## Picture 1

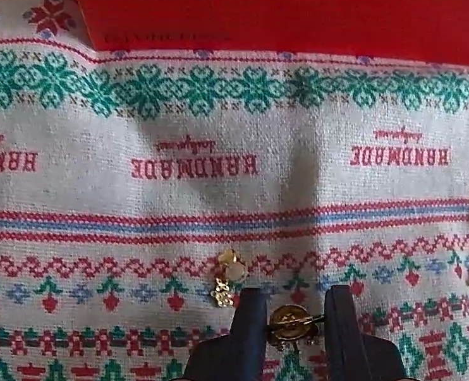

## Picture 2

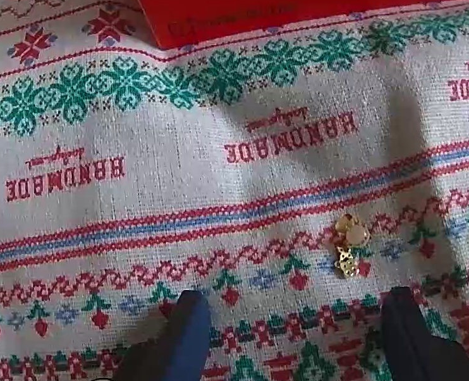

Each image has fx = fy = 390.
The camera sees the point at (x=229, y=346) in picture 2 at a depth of 11.6 cm.
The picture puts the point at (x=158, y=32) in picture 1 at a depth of 13.7 cm.
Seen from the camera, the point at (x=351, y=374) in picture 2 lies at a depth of 11.1 cm.
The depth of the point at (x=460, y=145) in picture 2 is 12.3 cm.
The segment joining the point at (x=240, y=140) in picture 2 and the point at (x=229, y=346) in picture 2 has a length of 5.7 cm.
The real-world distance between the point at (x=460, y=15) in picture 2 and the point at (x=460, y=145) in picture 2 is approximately 4.7 cm.
